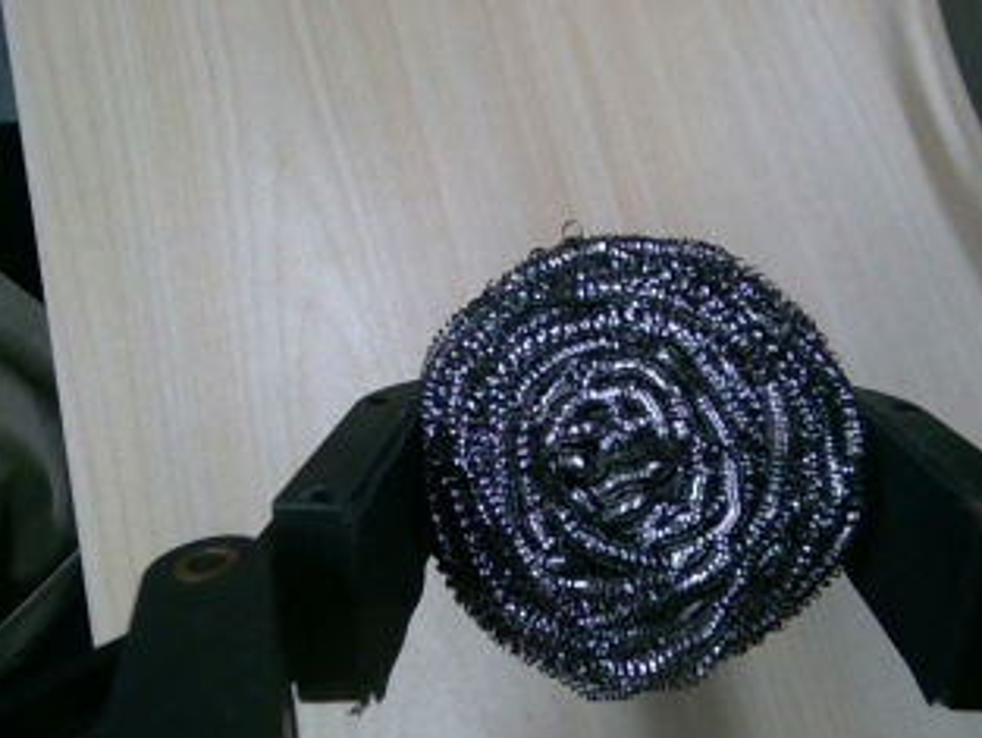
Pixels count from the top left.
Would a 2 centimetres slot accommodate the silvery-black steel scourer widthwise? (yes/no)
no
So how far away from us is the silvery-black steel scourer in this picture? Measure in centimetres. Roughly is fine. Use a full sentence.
From the lens, the silvery-black steel scourer is about 7 centimetres away.
